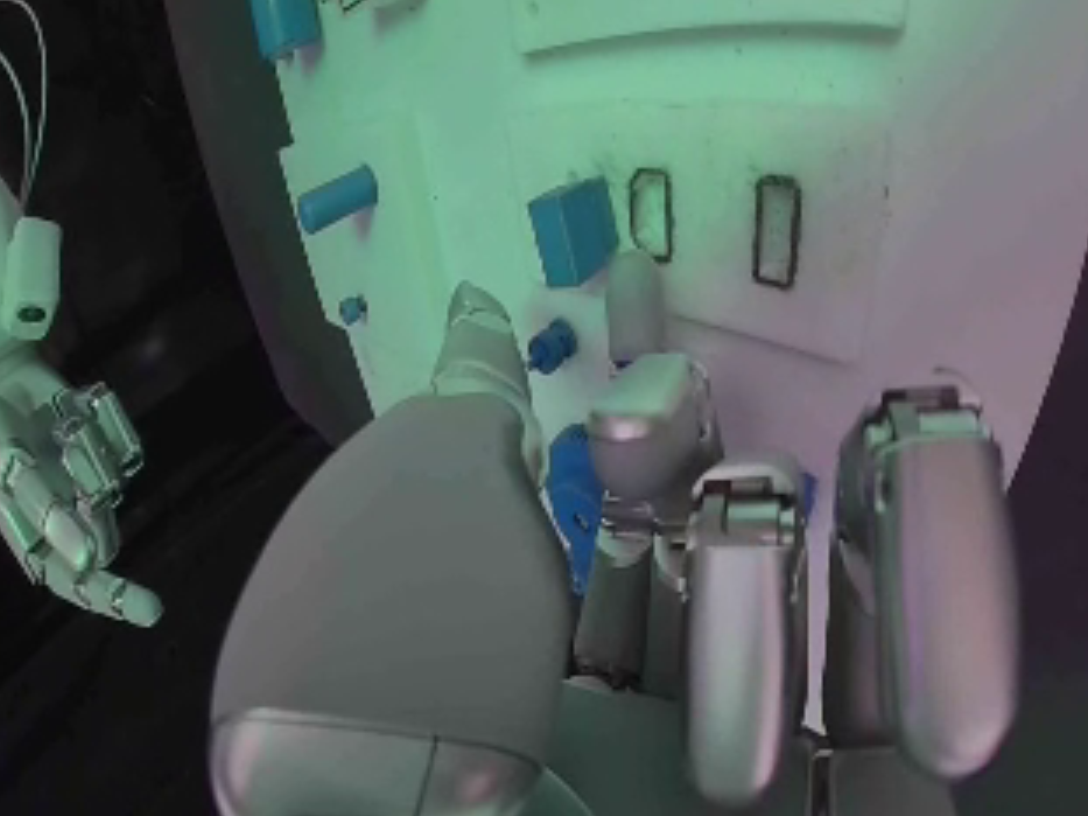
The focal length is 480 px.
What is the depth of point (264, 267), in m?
0.426
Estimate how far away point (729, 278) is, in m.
0.131
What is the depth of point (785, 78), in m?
0.101
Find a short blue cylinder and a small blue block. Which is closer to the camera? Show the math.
Short blue cylinder: at (358, 190), depth ~ 20.7 cm
Small blue block: at (571, 225), depth ~ 13.8 cm
Compare the depths: 13.8 < 20.7
Closer: small blue block
